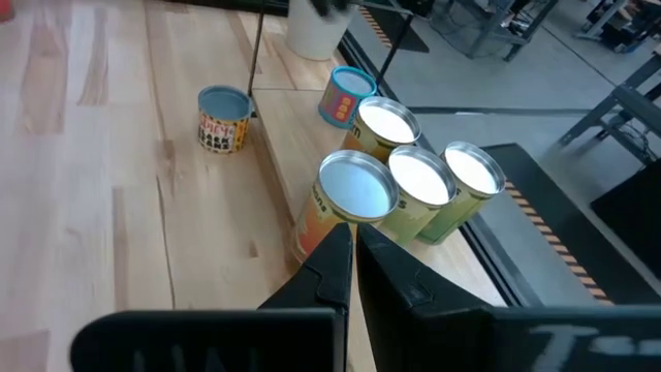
1. is point (630,270) further away than 100 centimetres from cam
Return a boolean.
True
2. I need to know: is point (535,96) nearer the camera than point (66,277) is? Return a boolean.
False
3. What's the distance from my viewpoint to point (195,184)?
Approx. 38 centimetres
4. Tell me how far into the scene point (600,297) sits, measured from the camera.
Approx. 166 centimetres
